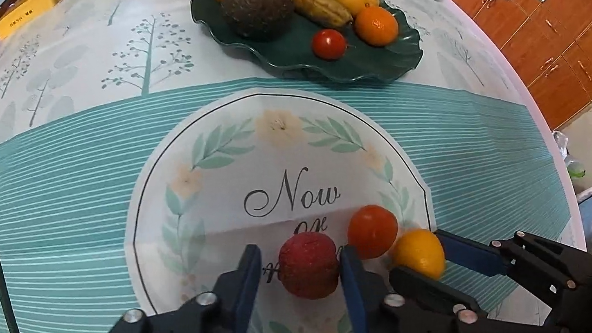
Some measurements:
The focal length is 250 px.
Prompt: To grasp the red fruit, what opening width is needed?
(a) 4.6 cm (b) 2.8 cm (c) 1.7 cm
Response: b

Prompt: How far off is the red fruit from whoever took this picture?
(a) 22.5 cm (b) 47.0 cm (c) 10.8 cm (d) 98.0 cm
Response: c

